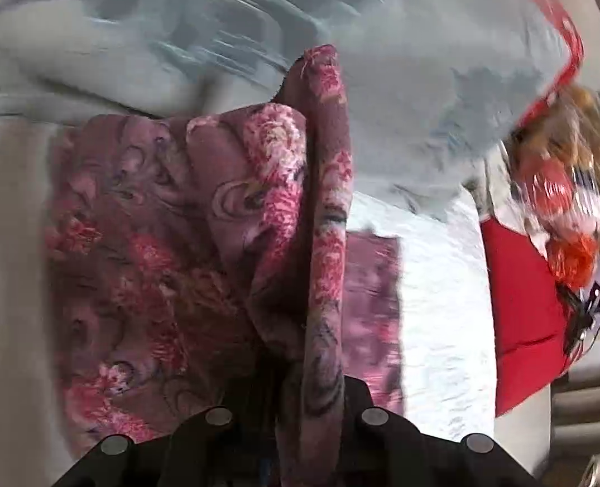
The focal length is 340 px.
**Question:** How far is the red cover at x=525, y=320 away from the spot at pixel x=402, y=181? No need to be exact.
**Answer:** The actual distance between the red cover at x=525, y=320 and the spot at pixel x=402, y=181 is close to 46 centimetres.

**Question:** Figure out the depth difference between the red cover at x=525, y=320 and the closer spot at pixel x=401, y=204
No need to be exact.
**Answer:** Relative to the camera, the red cover at x=525, y=320 is deeper than the spot at pixel x=401, y=204 by 18 centimetres.

**Question:** what depth is the grey flowered pillow at x=230, y=8 at
No need to be exact.
**Answer:** The image puts the grey flowered pillow at x=230, y=8 at a depth of 15 centimetres.

**Question:** Find the distance between the spot at pixel x=499, y=388 and the grey flowered pillow at x=230, y=8. No need to be exact.
**Answer:** The 3D distance between the spot at pixel x=499, y=388 and the grey flowered pillow at x=230, y=8 comes to 64 centimetres.

